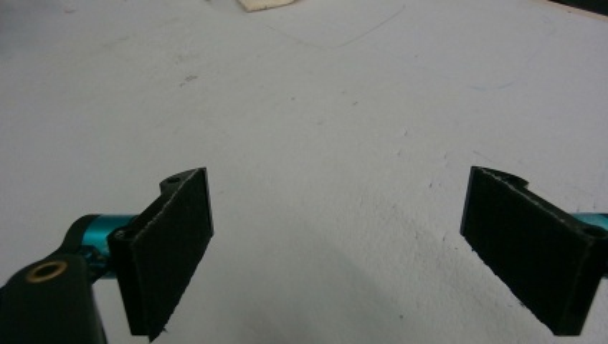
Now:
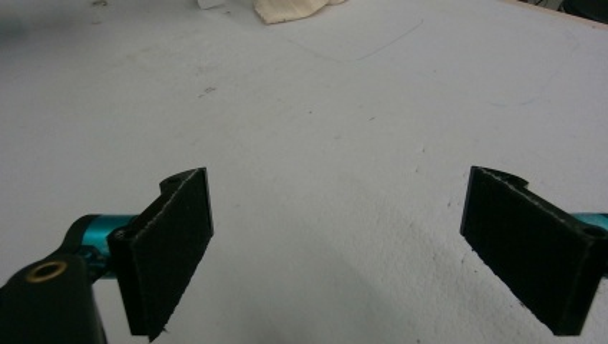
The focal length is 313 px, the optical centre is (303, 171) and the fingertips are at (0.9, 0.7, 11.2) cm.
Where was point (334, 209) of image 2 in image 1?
[318, 193]
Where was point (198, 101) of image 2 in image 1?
[179, 89]
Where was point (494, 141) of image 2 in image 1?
[473, 123]
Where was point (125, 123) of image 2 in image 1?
[104, 113]
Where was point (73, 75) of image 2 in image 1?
[48, 65]
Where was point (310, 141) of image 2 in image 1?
[293, 127]
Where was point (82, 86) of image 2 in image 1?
[58, 76]
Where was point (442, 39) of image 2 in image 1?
[423, 24]
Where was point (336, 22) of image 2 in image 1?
[317, 9]
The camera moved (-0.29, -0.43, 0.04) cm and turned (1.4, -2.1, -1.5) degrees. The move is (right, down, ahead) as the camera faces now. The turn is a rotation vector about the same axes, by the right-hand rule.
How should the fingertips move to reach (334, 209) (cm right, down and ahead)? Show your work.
Match in image 1: (318, 193)
Lens distortion: small
With the camera's turn undone = (318, 193) rotated by (-1.4, 2.1, 1.5) degrees = (329, 201)
Parallax in y = 201 - 209 = -8 px, too small to triangulate
Depth by eye ≈ 16.8 cm
Right of the camera = (x - centre x) × depth / focal length = (334 - 303) × 16.8 / 313 = 1.7 cm
Down from the camera = (y - centre y) × depth / focal length = (209 - 171) × 16.8 / 313 = 2.0 cm
From the fingertips = (right, down, depth) - fingertips = (1.7, 2.0, 16.8) - (0.9, 0.7, 11.2) = (0.8, 1.3, 5.6) cm
Between the fingers? no
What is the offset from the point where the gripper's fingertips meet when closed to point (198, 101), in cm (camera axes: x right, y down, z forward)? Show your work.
Match in image 1: (179, 89)
Lens distortion: small
With the camera's turn undone = (179, 89) rotated by (-1.4, 2.1, 1.5) degrees = (195, 95)
Parallax in y = 95 - 101 = -6 px, too small to triangulate
Depth by eye ≈ 23.2 cm
Right of the camera = (x - centre x) × depth / focal length = (198 - 303) × 23.2 / 313 = -7.8 cm
Down from the camera = (y - centre y) × depth / focal length = (101 - 171) × 23.2 / 313 = -5.2 cm
From the fingertips = (right, down, depth) - fingertips = (-7.8, -5.2, 23.2) - (0.9, 0.7, 11.2) = (-8.7, -5.9, 12.0) cm
Between the fingers? no
